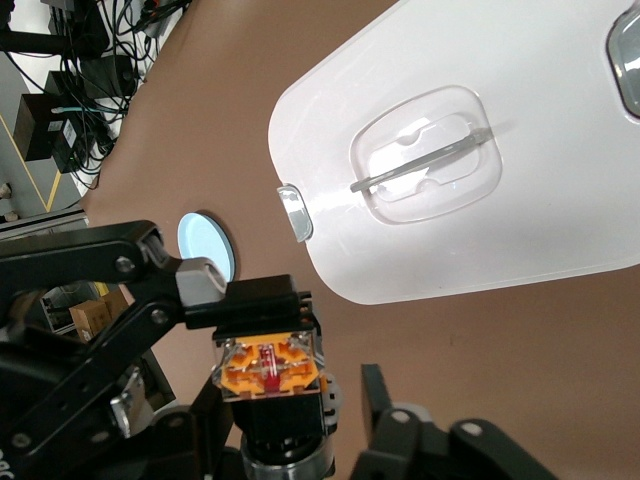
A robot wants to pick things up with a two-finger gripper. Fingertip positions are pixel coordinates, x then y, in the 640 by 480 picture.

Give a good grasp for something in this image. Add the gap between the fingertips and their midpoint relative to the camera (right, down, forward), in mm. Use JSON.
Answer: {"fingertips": [[356, 156], [374, 211]], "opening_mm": 53, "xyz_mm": [41, -54, 363]}

